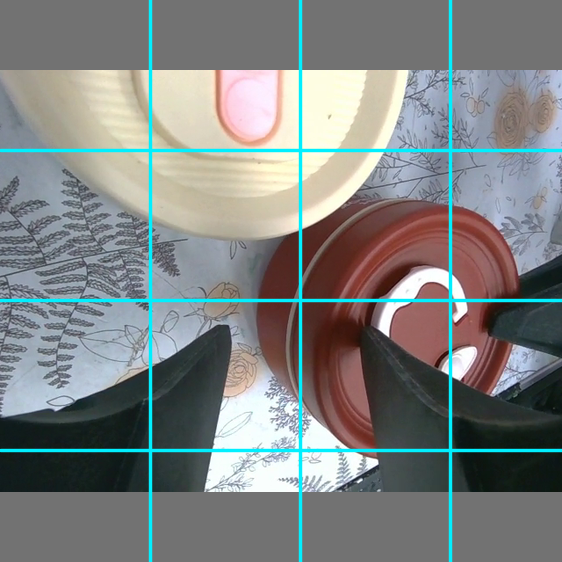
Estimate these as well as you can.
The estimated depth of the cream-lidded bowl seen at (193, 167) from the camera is 100 millimetres.
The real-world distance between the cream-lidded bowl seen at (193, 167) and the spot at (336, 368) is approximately 92 millimetres.
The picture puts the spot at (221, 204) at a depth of 105 millimetres.
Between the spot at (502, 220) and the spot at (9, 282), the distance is 302 millimetres.
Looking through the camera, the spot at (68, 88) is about 81 millimetres away.
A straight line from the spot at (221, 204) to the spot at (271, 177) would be 18 millimetres long.
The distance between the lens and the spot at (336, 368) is 148 millimetres.
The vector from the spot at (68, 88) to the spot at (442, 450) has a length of 105 millimetres.
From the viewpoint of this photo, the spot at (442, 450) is 70 millimetres away.
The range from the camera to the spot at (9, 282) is 140 millimetres.
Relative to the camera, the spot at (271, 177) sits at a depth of 112 millimetres.
